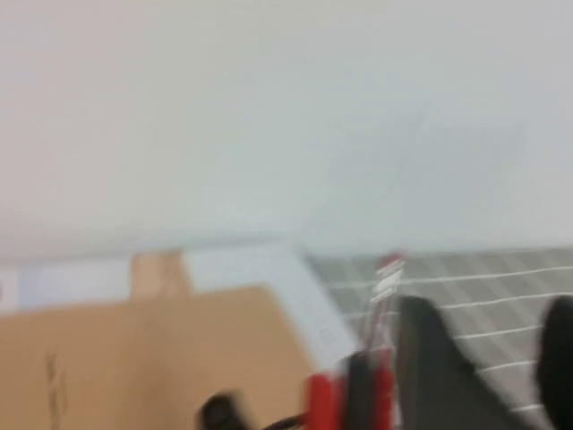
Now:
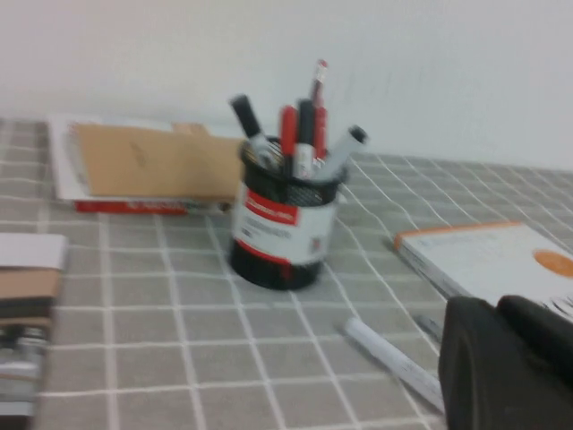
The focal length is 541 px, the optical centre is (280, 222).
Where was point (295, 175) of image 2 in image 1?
out of view
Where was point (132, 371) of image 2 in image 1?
out of view
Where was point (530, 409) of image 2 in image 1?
on the gripper
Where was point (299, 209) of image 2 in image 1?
out of view
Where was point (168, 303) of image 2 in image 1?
out of view
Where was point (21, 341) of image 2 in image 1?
out of view
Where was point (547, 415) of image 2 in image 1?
on the gripper
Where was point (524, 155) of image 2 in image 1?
out of view
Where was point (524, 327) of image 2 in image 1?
on the gripper
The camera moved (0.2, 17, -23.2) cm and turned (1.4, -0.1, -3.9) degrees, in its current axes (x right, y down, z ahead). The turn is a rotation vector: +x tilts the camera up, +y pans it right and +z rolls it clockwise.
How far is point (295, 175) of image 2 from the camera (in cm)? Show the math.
Match in image 1: out of view, so can't triangulate
Depth by eye ≈ 42.6 cm
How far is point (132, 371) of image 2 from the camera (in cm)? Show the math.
Match in image 1: out of view, so can't triangulate
Depth by eye ≈ 34.0 cm
